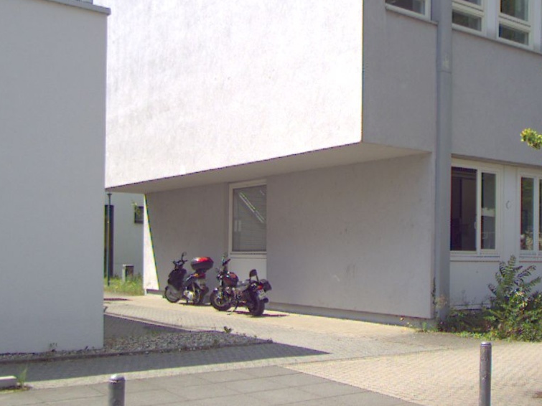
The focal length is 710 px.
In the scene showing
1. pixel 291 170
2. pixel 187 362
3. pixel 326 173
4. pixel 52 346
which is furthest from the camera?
pixel 291 170

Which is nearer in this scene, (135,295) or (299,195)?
(299,195)

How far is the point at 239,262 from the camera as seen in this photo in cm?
1801

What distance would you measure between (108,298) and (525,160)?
11174 millimetres

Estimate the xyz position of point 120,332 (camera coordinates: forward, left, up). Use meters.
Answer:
(11.15, 2.39, -1.98)

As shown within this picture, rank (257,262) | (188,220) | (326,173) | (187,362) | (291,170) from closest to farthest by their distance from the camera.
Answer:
(187,362) < (326,173) < (291,170) < (257,262) < (188,220)

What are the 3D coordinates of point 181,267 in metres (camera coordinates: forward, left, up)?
(19.12, 2.43, -1.71)

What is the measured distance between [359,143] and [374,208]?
187 centimetres

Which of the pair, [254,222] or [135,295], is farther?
[135,295]

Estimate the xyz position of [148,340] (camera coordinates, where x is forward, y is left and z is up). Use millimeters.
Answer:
(9793, 1718, -1845)

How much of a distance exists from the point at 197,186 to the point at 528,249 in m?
8.98

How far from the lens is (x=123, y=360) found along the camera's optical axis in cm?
830

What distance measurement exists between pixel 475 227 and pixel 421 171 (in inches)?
77.2

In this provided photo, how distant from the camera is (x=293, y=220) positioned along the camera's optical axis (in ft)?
52.5

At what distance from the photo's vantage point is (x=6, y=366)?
7.86 meters

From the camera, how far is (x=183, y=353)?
890 centimetres

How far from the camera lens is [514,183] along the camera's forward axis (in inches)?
577

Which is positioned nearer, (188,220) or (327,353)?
(327,353)

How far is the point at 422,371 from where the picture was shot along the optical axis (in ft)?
25.8

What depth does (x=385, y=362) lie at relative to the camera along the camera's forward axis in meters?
8.59

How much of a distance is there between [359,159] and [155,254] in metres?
9.38

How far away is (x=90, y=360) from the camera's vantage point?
8.27 metres

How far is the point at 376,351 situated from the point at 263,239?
7.73 m
